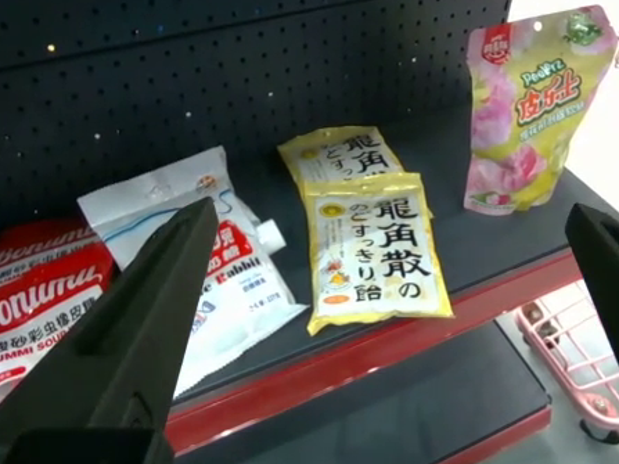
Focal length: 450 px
**Question:** Estimate the distance that separates the spot at pixel (72, 36) and the spot at pixel (117, 108). Use m.
**Answer:** 0.078

**Question:** What's the distance to the spot at pixel (424, 355) from the camera position, in m?
**Answer:** 0.804

**Question:** I want to know how far the spot at pixel (579, 389) is from the camera. Use m.
**Answer:** 0.718

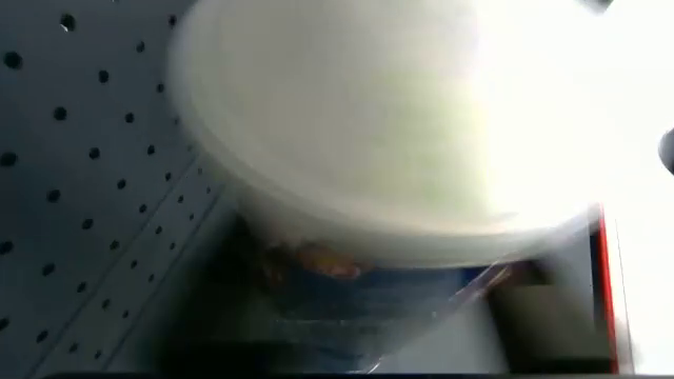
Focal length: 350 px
**Question:** Estimate the distance that separates the spot at pixel (127, 64) and the spot at pixel (131, 17). Use m.
**Answer:** 0.022

**Question:** What's the distance to the spot at pixel (127, 64) from the camera position, in m?
**Answer:** 0.172

**Question:** I want to know how far the spot at pixel (137, 297) is from the camera. Use m.
**Answer:** 0.222

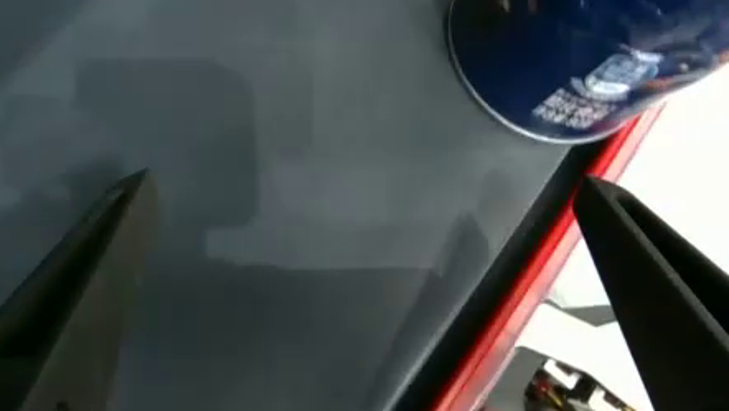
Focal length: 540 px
**Question:** Estimate the distance that separates the spot at pixel (108, 27) and the spot at pixel (127, 286). Use m.
**Answer:** 0.094

**Question:** What's the distance to the spot at pixel (178, 276) from the camera position, in m?
**Answer:** 0.146

**Question:** I want to know how far the spot at pixel (355, 251) is from the camera. Use m.
**Answer:** 0.154

